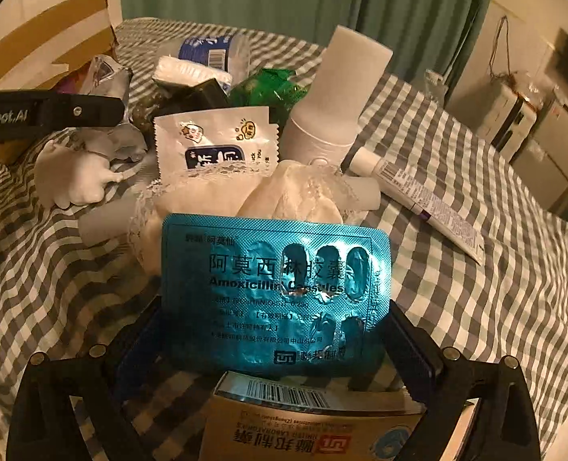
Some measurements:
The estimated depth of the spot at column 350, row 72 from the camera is 9.8 centimetres.
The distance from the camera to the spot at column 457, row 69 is 107.8 centimetres.
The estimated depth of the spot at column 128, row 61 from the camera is 26.8 centimetres.
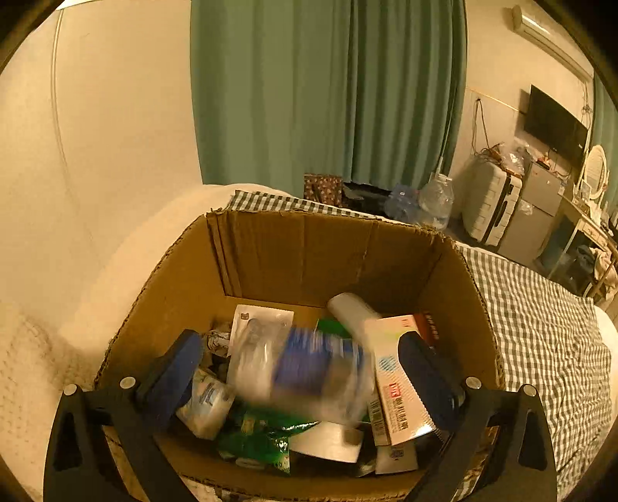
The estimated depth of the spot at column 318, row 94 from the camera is 115.0 centimetres.
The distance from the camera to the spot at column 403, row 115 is 148.8 centimetres.
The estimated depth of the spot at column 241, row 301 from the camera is 30.7 centimetres.
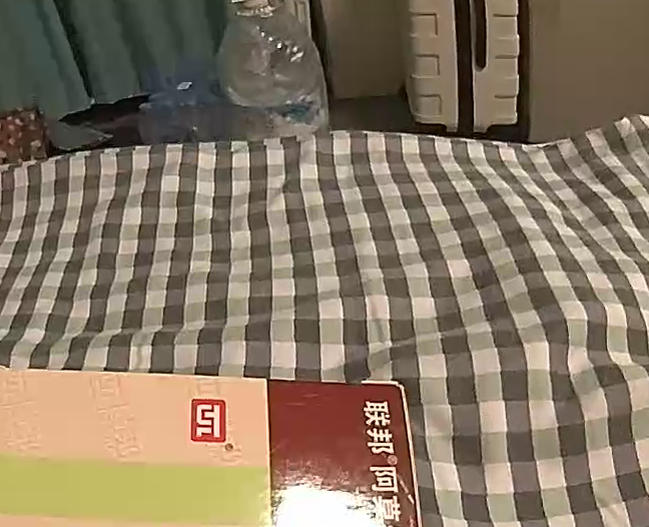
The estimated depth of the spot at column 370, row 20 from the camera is 175.7 centimetres.
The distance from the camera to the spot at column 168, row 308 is 25.5 centimetres.
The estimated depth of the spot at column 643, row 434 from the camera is 18.5 centimetres.
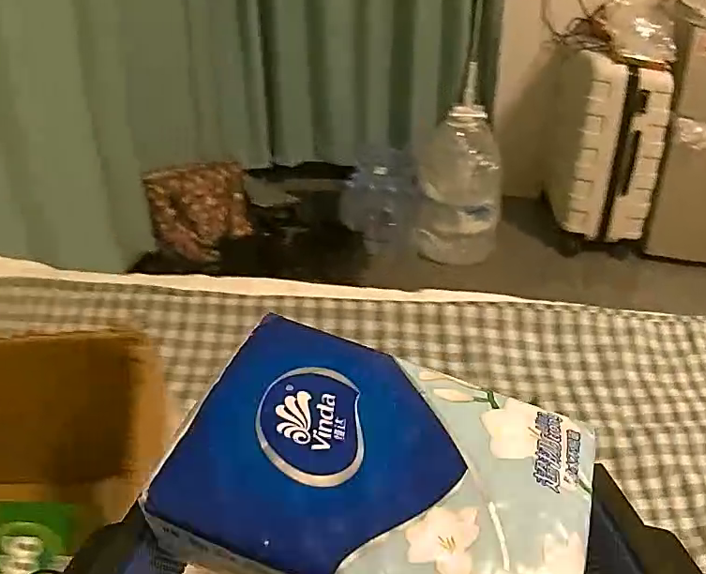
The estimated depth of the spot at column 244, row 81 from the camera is 198.2 centimetres.
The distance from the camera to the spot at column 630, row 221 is 166.8 centimetres.
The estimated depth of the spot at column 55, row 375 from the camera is 32.7 centimetres.
